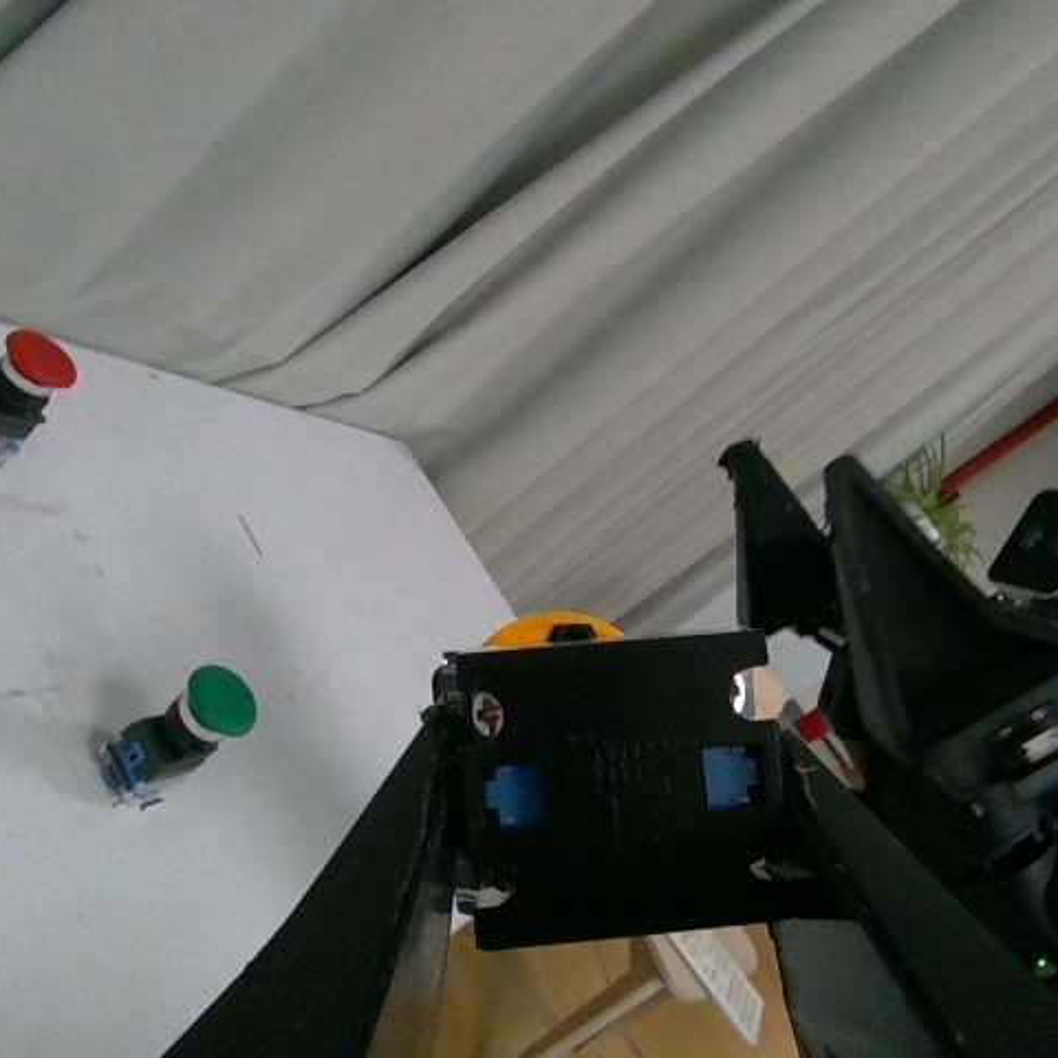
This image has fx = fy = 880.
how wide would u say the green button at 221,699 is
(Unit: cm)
3.2 centimeters
